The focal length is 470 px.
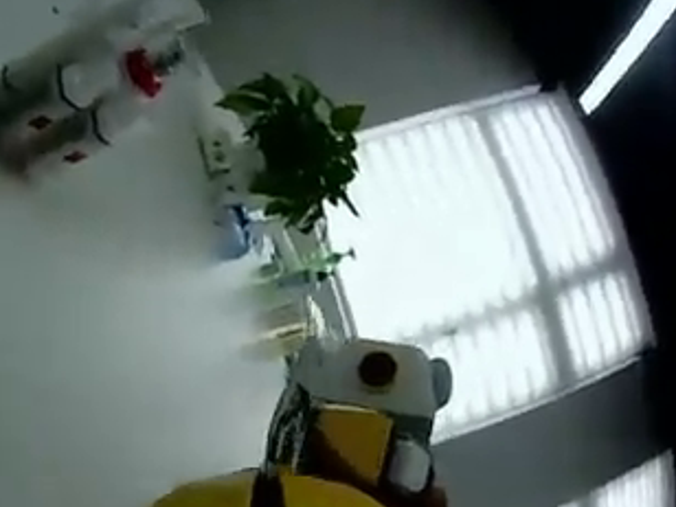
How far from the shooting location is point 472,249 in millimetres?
2451

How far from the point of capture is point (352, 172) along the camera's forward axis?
105.9 centimetres

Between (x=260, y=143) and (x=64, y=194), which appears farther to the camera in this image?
(x=260, y=143)

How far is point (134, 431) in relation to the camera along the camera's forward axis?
36.7cm

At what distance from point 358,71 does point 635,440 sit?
2777 mm

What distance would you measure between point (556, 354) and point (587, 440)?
1.875 feet

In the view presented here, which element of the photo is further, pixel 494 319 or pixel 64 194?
pixel 494 319

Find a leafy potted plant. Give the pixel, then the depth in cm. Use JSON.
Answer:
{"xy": [297, 143], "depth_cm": 99.9}

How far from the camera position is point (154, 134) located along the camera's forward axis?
0.691 metres

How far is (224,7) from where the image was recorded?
2604 millimetres

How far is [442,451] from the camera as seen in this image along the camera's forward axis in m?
2.285

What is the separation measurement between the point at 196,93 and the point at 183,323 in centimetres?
75.8

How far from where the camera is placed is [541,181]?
250.0cm

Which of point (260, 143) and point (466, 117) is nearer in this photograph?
point (260, 143)

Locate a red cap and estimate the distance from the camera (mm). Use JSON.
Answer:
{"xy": [137, 73], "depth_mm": 305}

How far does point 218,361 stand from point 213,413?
0.351 feet

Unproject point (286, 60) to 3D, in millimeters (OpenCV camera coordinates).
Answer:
(-274, -1134, 2551)

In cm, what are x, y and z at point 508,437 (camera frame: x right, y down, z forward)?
(96.1, 98.5, 228.5)

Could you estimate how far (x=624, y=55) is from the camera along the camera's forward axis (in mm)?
1704
